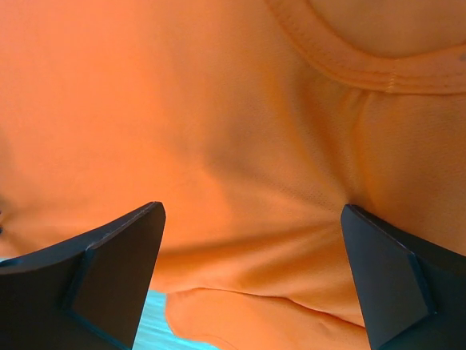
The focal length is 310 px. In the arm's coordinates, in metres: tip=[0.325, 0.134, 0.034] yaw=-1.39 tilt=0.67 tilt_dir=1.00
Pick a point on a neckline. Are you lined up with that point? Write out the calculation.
Neckline: at (383, 66)
Where the gripper would land if lowered straight down: (272, 192)
Error right in the image ≈ 0.046 m
Error up in the image ≈ 0.068 m
Image right, in the arm's axes = (cos(yaw), sin(yaw)) = (cos(-1.39), sin(-1.39)) = (0.180, -0.984)
Image up, in the arm's axes = (-sin(yaw), cos(yaw)) = (0.984, 0.180)
Move = error right × image right + error up × image up = 0.046 × (0.180, -0.984) + 0.068 × (0.984, 0.180) = (0.075, -0.033) m
New position = tip + move = (0.325, 0.134) + (0.075, -0.033) = (0.400, 0.101) m
Length of the move = √(0.075² + (-0.033)²) = 0.082 m
Lined up (within 0.02 m)? 0.082 ≥ 0.02, so no
